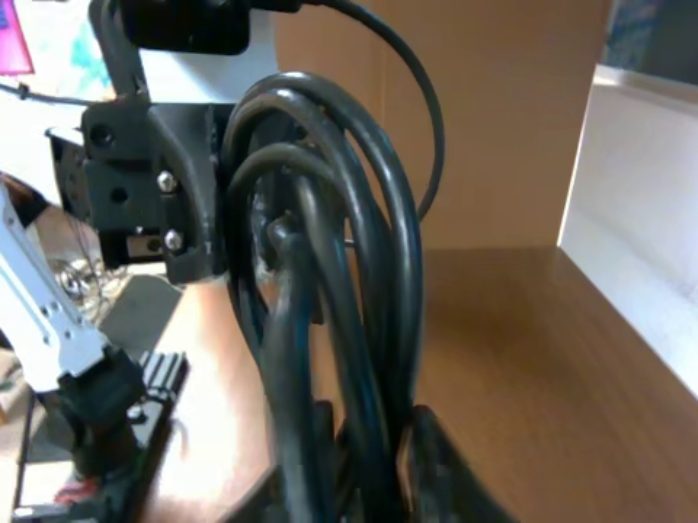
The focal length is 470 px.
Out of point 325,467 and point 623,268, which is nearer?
point 325,467

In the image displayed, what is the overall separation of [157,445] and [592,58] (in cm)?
97.0

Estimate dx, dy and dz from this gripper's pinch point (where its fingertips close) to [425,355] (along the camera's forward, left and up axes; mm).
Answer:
(651, -117, -115)

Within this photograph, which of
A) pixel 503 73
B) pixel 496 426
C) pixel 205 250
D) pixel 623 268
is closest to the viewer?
pixel 205 250

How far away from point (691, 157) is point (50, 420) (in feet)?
2.826

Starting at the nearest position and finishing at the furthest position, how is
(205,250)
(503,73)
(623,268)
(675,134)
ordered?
(205,250)
(675,134)
(623,268)
(503,73)

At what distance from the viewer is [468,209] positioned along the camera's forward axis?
1.019 m

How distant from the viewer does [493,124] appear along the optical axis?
0.926 metres

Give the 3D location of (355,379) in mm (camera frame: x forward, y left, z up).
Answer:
(87, -1, -22)

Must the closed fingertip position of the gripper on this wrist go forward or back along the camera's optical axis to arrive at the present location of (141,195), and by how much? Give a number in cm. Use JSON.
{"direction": "forward", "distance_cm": 9.6}

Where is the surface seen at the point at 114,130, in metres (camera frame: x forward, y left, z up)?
(0.172, 0.083, 0.047)

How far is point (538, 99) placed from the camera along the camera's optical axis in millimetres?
902

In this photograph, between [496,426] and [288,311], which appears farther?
[496,426]

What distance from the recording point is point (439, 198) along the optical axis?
1.005 meters

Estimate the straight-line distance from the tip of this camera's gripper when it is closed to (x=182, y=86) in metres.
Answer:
0.157

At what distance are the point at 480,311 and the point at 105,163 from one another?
758 millimetres

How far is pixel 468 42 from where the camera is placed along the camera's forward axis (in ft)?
2.806

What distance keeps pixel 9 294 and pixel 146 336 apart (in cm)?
184.9

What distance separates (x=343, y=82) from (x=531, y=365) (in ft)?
1.985

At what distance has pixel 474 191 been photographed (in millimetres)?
997

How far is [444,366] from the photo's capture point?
28.37 inches

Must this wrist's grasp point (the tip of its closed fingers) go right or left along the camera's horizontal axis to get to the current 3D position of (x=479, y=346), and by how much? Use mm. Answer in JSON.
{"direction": "right", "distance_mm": 208}

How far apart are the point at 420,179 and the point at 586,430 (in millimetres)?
570

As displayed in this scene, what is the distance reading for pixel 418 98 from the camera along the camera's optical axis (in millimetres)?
900

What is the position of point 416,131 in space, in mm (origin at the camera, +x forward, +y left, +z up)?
(932, -136, 259)

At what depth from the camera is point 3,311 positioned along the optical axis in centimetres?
44.7
